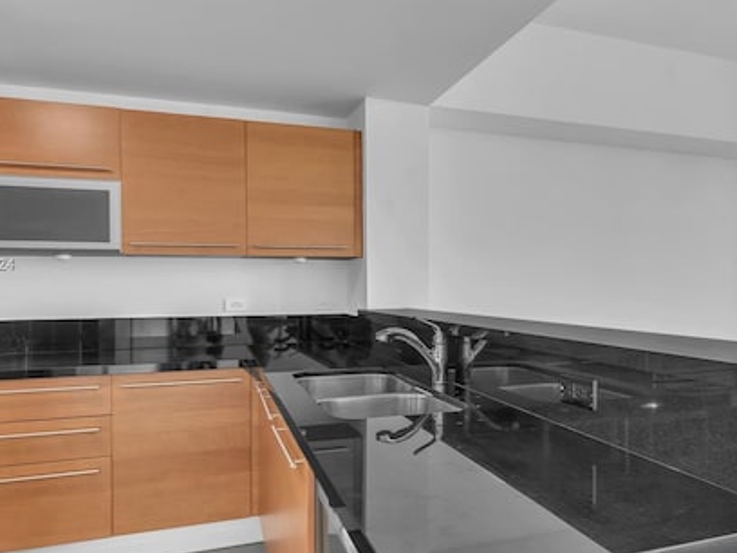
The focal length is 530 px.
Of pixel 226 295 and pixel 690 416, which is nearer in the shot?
pixel 690 416

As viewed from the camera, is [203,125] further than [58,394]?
Yes

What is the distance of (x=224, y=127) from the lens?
2.67m

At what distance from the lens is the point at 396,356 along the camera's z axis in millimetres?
2334

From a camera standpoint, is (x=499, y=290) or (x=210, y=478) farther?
(x=499, y=290)

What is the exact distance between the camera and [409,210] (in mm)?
2930

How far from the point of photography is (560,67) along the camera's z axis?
3054mm

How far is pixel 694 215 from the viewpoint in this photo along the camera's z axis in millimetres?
4000

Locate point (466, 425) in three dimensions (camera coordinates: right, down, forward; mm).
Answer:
(238, 362, 1302)

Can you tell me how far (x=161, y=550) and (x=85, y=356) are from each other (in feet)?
3.16

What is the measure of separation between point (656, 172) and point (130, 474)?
152 inches

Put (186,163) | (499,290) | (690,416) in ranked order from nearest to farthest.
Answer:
(690,416) → (186,163) → (499,290)

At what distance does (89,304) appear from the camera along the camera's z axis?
2735 mm

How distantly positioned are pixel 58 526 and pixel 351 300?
1.74 metres

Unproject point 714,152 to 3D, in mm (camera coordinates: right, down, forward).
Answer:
(2495, -897, 3843)

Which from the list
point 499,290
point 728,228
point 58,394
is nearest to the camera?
point 58,394

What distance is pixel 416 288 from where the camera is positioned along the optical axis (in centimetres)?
296

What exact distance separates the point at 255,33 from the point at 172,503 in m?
2.02

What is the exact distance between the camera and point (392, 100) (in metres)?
2.86

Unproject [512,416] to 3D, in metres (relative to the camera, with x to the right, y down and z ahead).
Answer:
(0.37, 0.36, 1.38)

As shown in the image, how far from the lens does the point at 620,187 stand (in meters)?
3.76

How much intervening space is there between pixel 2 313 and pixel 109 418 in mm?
898

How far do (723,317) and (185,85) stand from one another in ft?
13.6
